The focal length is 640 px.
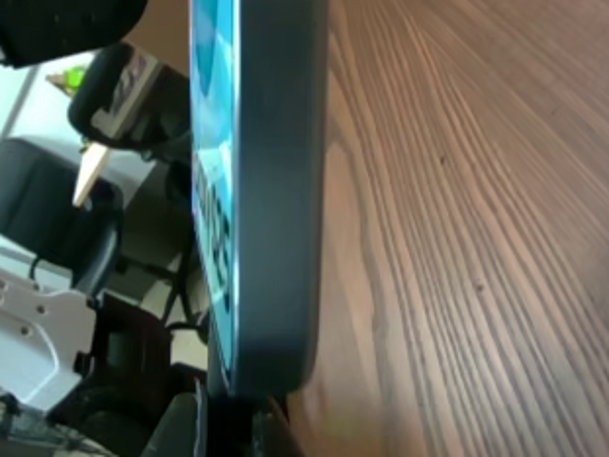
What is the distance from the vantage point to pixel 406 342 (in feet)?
1.317

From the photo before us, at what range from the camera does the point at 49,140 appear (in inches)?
98.78

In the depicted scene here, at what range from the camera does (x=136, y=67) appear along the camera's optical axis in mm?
1859

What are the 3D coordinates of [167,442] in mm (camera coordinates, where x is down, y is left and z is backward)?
(25, 16, -76)

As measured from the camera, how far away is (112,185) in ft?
8.032

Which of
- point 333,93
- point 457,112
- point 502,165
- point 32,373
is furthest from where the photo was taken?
point 333,93

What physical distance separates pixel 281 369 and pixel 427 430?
32.9 centimetres

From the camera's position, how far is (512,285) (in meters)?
0.350

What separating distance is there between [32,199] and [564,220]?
2338 mm

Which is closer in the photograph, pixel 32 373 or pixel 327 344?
pixel 32 373

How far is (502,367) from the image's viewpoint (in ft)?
1.108

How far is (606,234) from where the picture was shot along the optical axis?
31.6 centimetres

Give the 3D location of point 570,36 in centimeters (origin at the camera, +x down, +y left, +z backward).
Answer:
(-11.1, -15.2, -37.9)

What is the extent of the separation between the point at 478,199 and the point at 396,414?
5.36 inches

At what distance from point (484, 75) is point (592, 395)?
8.62 inches

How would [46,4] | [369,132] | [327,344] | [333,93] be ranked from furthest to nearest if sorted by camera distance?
[333,93] → [369,132] → [327,344] → [46,4]

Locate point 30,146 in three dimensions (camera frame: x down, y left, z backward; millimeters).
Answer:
(-321, 1077, -2371)

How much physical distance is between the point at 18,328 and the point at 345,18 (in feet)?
1.464

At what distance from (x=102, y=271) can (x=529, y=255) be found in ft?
6.972

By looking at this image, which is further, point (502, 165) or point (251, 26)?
point (502, 165)

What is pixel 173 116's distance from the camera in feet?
6.086

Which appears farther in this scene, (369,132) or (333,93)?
(333,93)

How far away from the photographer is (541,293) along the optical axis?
334 millimetres
